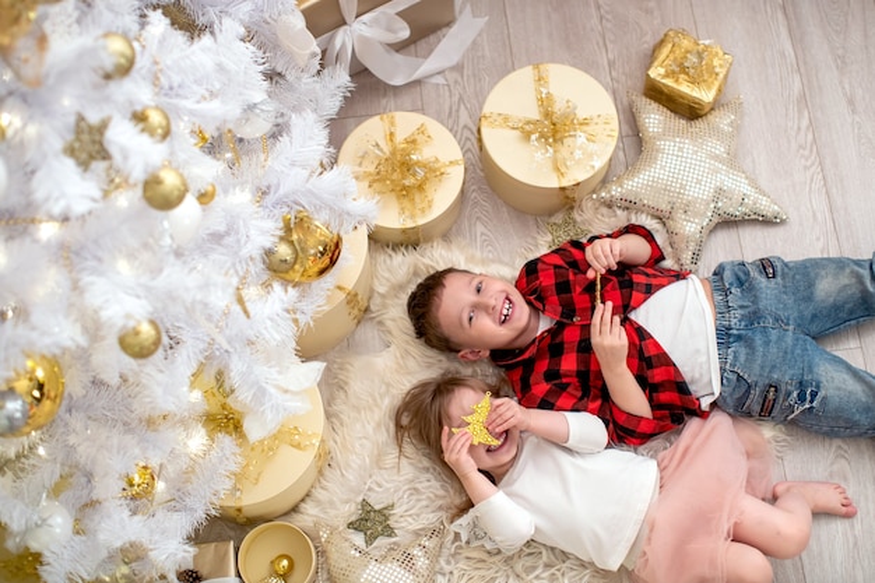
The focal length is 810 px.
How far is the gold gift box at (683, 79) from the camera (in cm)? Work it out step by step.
Opposite edges: (709, 40), (680, 115)
Physical span ≈ 18.6 cm
Span in pixels = √((709 - 680)² + (115 - 40)²) = 80 px
Depth = focal length × physical span / span in pixels = 810 × 18.6 / 80 = 188.3 cm
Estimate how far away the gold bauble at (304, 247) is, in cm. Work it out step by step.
Opposite edges: (310, 215), (280, 280)
Physical span ≈ 12.0 cm
Span in pixels = √((310 - 280)² + (280 - 215)²) = 72 px
Depth = focal length × physical span / span in pixels = 810 × 12.0 / 72 = 135.0 cm
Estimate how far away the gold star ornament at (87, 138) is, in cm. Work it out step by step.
Opposite edges: (83, 116), (83, 169)
Physical span ≈ 6.0 cm
Span in pixels = 169 - 116 = 53 px
Depth = focal length × physical span / span in pixels = 810 × 6.0 / 53 = 91.7 cm
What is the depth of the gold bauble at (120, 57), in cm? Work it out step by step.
Opposite edges: (115, 32), (115, 79)
Physical span ≈ 5.0 cm
Span in pixels = 79 - 32 = 47 px
Depth = focal length × physical span / span in pixels = 810 × 5.0 / 47 = 86.2 cm
